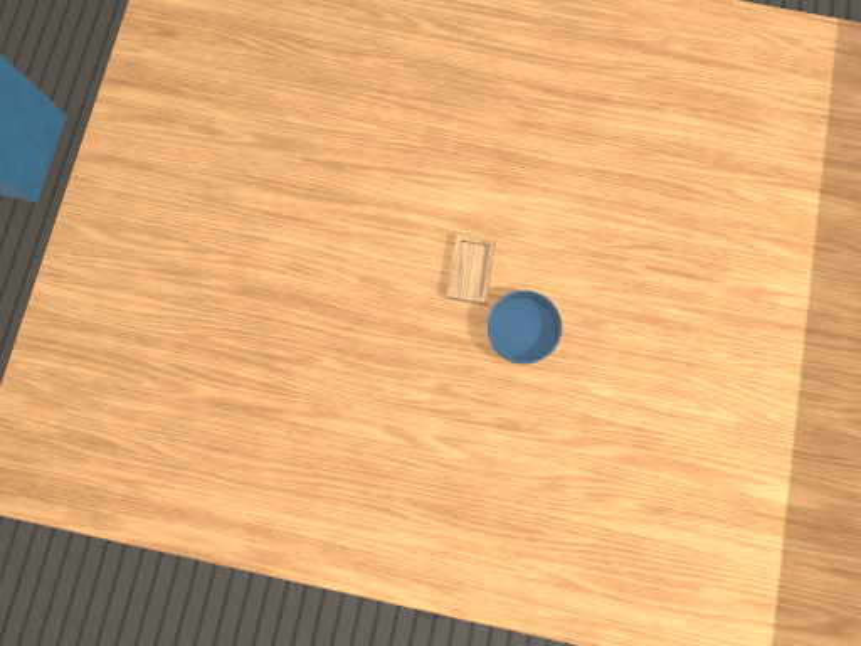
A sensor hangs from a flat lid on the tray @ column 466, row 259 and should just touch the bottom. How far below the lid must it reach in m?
0.008

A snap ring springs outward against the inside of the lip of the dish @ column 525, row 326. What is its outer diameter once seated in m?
0.109

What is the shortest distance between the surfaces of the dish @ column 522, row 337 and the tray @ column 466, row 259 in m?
0.014

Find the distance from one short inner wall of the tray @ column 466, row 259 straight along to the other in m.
0.088

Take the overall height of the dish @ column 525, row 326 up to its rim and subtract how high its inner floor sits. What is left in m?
0.030

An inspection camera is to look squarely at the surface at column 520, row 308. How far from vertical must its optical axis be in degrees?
1

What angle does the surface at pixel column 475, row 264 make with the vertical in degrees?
90

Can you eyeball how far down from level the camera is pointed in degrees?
79

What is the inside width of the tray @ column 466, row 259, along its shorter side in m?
0.049

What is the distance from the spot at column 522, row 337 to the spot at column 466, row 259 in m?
0.154

